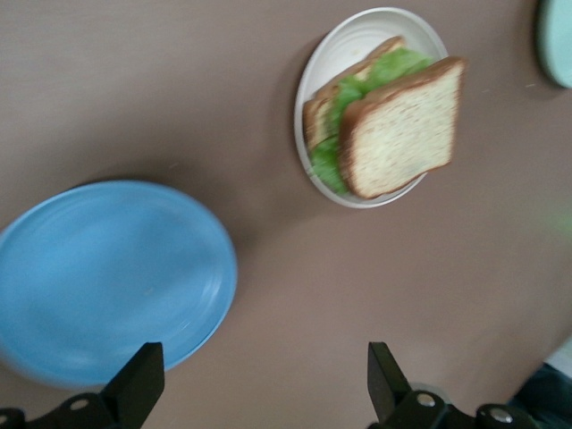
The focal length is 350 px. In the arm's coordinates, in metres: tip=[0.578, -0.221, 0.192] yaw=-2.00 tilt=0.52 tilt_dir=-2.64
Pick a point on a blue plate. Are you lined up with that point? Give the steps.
Blue plate: pixel (113, 267)
Spot straight below the gripper: (194, 218)
Gap right in the picture ≈ -0.076 m
Gap up in the picture ≈ -0.037 m
Picture right, in the arm's axes = (cos(yaw), sin(yaw)) = (cos(-2.00), sin(-2.00)) = (-0.416, -0.909)
Picture up, in the arm's axes = (-sin(yaw), cos(yaw)) = (0.909, -0.416)
Move = gap right * picture right + gap up * picture up = -0.076 * (-0.416, -0.909) + (-0.037) * (0.909, -0.416) = (-0.002, 0.084) m
Goal = tip + move = (0.578, -0.221) + (-0.002, 0.084) = (0.576, -0.137) m
Distance to move = sqrt((-0.002)^2 + 0.084^2) = 0.084 m
Lined up (within 0.02 m)? 0.084 >= 0.02, so no
